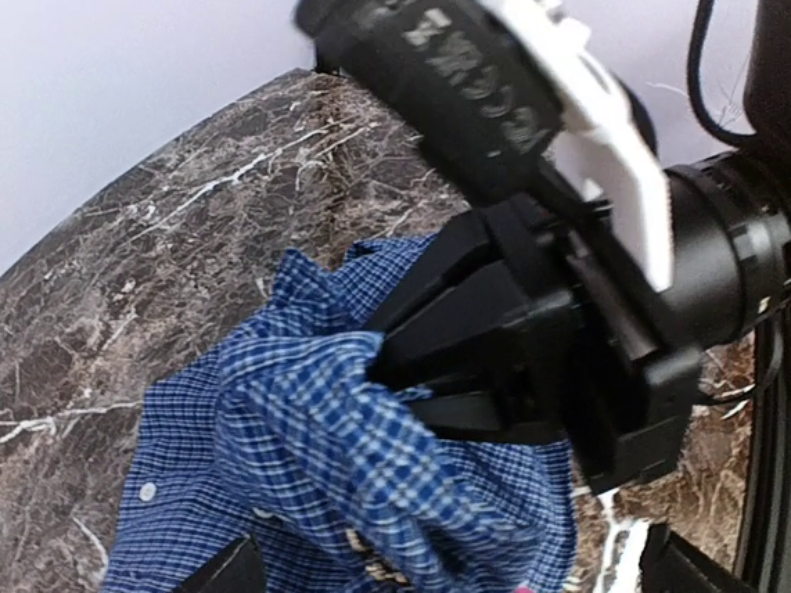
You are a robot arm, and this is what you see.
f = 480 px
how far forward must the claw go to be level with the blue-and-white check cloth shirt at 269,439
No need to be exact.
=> 4 centimeters
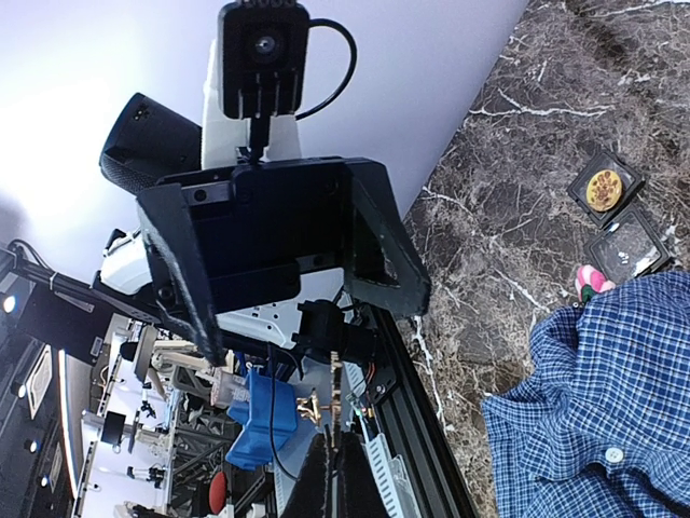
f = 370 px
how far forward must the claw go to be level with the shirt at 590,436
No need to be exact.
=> 4 centimeters
